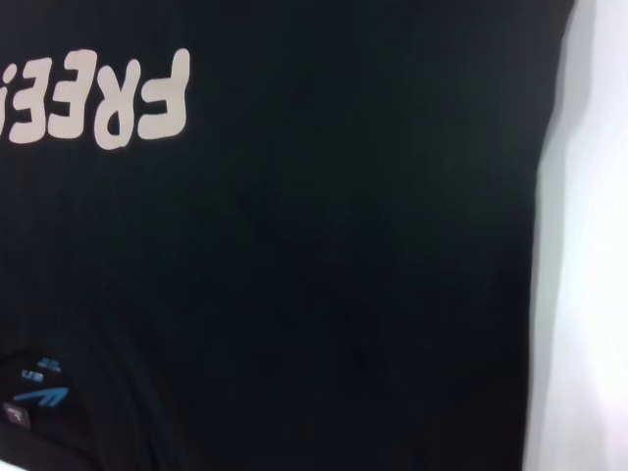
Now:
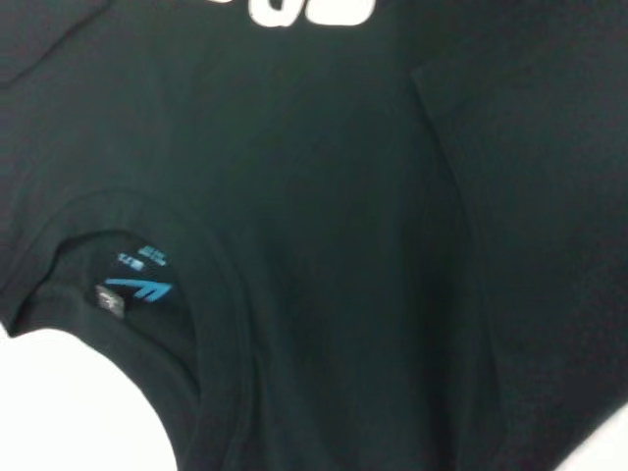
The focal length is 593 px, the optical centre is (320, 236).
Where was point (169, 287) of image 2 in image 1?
[66, 390]
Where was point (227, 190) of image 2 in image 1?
[99, 292]
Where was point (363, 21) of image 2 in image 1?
[181, 131]
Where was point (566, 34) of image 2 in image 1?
[320, 113]
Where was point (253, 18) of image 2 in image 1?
[98, 144]
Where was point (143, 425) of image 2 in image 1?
out of view
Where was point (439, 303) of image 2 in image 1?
[274, 345]
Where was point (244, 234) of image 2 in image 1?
[118, 326]
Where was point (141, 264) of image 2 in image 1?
[41, 376]
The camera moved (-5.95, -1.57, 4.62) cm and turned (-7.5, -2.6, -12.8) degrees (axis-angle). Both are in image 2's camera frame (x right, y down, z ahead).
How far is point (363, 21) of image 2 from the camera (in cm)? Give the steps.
In image 1: (181, 131)
Lens distortion: small
Without the rotation = (181, 131) rotated by (7.5, 2.6, 12.8) degrees = (241, 24)
Shift in x = 241 − 363 = -122 px
Pixels from centre = 241 − 320 = -79 px
Depth = (focal length × move right − pixels from centre × move ahead) / shift = (593 × (-5.95) − (-79) × 4.62) / (-122) = (-3528.35 − (-364.98)) / (-122) = -3163.37 / (-122) = 25.9 cm
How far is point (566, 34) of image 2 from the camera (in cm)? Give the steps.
In image 1: (320, 113)
Lens distortion: small
Without the rotation = (320, 113) rotated by (7.5, 2.6, 12.8) degrees = (384, 36)
Shift in x = 384 − 566 = -182 px
Pixels from centre = 384 − 320 = 64 px
Depth = (focal length × move right − pixels from centre × move ahead) / shift = (593 × (-5.95) − 64 × 4.62) / (-182) = (-3528.35 − 295.68) / (-182) = -3824.03 / (-182) = 21.0 cm
